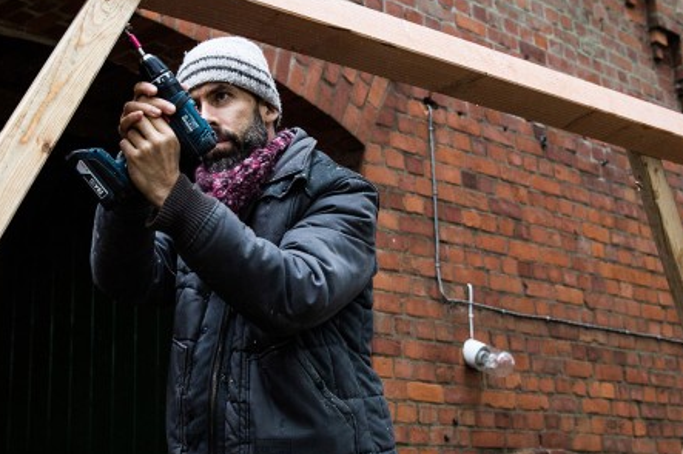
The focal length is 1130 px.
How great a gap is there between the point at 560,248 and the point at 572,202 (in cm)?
28

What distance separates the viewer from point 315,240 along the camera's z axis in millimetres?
2525

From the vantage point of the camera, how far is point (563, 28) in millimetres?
5932

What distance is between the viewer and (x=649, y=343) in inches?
233

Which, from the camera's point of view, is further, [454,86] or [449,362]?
[449,362]

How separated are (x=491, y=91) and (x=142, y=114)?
1220 millimetres

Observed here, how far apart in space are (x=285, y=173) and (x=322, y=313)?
0.43 meters

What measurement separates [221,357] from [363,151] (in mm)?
2121

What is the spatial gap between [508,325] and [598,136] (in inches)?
67.0

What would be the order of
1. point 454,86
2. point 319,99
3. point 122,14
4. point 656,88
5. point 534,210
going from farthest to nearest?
1. point 656,88
2. point 534,210
3. point 319,99
4. point 454,86
5. point 122,14

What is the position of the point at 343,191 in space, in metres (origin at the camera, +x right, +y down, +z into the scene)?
(0.00, -0.09, 2.76)

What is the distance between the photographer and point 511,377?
5006 millimetres

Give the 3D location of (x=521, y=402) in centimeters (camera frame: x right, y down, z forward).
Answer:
(78, 76, 505)

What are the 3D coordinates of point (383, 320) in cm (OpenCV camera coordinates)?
(16, 37, 449)

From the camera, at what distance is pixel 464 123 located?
5.16m

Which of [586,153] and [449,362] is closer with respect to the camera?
[449,362]

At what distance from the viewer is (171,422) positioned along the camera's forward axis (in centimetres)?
269

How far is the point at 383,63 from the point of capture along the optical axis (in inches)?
114

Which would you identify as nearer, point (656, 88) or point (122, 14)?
point (122, 14)

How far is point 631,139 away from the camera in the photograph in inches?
142

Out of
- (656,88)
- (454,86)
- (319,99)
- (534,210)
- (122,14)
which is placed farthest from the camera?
(656,88)

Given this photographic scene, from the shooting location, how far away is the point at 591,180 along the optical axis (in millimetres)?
5846

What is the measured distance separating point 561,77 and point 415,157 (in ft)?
5.12
